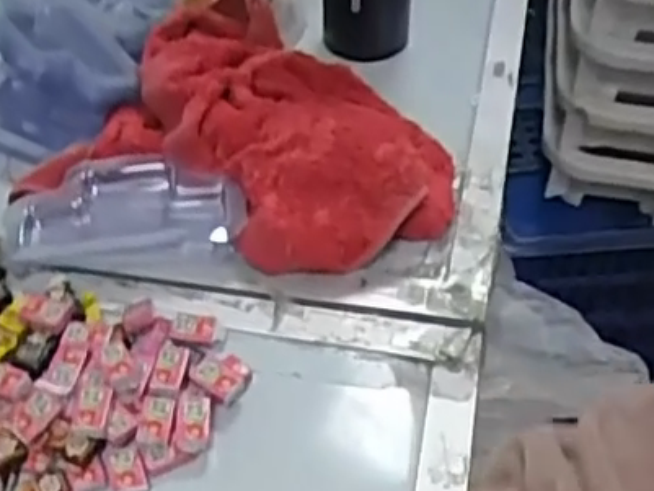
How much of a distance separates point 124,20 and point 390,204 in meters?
0.27

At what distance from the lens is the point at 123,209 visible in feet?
1.89

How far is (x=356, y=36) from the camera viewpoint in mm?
673

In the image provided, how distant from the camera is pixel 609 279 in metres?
0.93

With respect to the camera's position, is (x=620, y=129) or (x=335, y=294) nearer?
(x=335, y=294)

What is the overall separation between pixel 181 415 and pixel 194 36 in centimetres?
26.3

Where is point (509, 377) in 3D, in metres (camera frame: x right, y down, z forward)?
(0.113, 0.082, 0.588)

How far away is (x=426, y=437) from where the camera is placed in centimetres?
47.6

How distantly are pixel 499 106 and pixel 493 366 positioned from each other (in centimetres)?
17.4

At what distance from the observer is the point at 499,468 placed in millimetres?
355

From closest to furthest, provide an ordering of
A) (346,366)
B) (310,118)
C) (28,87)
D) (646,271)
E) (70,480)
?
(70,480) < (346,366) < (310,118) < (28,87) < (646,271)

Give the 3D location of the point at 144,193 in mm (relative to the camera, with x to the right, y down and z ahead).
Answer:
(-112, -32, 576)

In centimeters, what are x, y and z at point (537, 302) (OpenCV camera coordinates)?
(13.7, 3.7, 62.3)

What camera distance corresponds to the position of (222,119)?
583mm

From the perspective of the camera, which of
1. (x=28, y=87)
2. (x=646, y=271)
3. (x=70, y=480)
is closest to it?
(x=70, y=480)

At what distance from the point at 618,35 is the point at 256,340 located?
16.88 inches

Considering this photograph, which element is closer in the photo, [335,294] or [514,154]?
[335,294]

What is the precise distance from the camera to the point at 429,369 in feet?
1.65

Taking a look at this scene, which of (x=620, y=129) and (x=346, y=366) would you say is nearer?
(x=346, y=366)

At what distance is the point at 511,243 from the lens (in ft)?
2.92

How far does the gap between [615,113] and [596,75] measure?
0.04 metres

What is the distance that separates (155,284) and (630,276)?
1.804 feet

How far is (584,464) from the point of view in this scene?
0.34 meters
